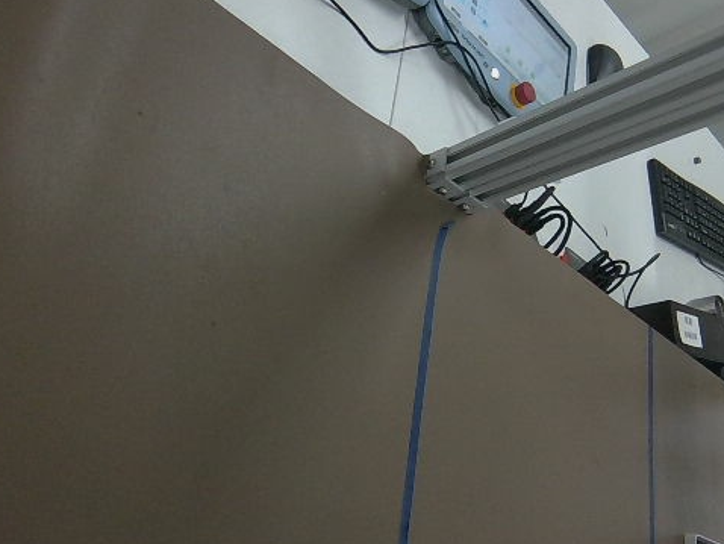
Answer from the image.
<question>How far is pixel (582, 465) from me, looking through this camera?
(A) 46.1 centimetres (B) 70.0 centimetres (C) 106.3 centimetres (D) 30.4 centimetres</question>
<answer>(B)</answer>
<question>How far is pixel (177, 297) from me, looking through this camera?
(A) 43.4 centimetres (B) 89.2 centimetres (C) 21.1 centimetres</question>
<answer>(A)</answer>
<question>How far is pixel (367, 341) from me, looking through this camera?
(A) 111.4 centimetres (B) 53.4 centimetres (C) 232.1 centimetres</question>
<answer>(B)</answer>
